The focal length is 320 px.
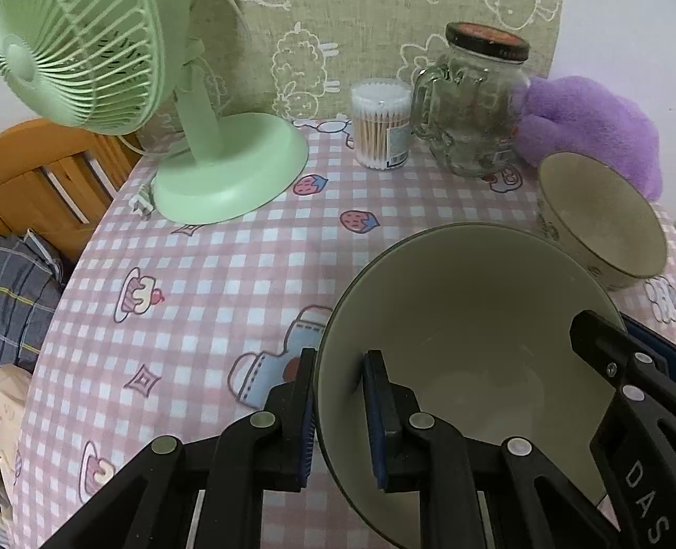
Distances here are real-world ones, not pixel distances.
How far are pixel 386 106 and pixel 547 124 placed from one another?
6.79 inches

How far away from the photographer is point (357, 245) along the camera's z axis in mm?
247

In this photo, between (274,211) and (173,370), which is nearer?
(173,370)

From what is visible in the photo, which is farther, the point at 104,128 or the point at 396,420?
the point at 104,128

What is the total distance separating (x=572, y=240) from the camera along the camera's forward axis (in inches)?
6.25

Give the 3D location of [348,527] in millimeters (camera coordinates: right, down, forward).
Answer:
(6, 142, 140)

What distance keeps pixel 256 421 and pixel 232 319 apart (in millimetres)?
152

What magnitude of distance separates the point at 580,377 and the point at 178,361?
24.1 centimetres

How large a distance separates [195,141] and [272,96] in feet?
0.406

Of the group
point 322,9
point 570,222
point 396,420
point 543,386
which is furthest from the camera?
point 322,9

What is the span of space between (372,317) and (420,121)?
21.0 centimetres

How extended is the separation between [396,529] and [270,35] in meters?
0.399

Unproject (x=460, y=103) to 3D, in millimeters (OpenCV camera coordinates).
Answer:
(101, -141, 226)

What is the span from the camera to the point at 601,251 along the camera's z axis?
20.0 cm

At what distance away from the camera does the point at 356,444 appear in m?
0.097

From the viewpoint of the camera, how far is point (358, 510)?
72 mm

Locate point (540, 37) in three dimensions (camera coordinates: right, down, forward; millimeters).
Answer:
(217, -255, 223)

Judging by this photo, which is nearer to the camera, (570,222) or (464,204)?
(570,222)

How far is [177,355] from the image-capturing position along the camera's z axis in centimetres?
20.5

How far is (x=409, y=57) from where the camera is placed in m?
0.282

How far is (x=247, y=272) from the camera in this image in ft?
0.786

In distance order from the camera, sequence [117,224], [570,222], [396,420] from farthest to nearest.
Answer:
[117,224] > [570,222] > [396,420]

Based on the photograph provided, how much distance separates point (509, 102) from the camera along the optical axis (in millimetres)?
215
